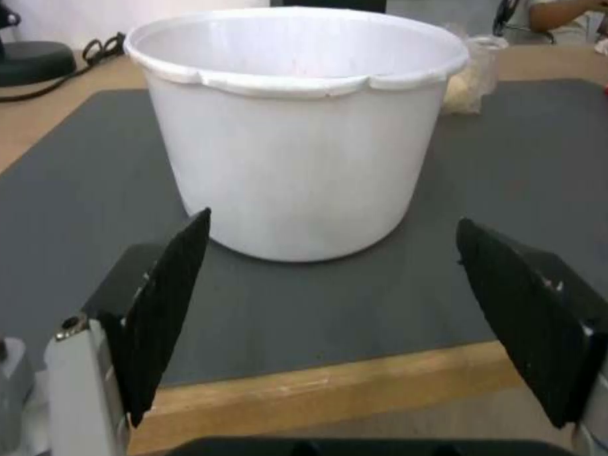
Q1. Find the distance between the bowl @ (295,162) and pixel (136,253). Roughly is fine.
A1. Approximately 9 centimetres.

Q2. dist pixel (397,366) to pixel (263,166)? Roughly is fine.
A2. 10 centimetres or so.

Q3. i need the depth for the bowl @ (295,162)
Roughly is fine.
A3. I'd say 17 centimetres.

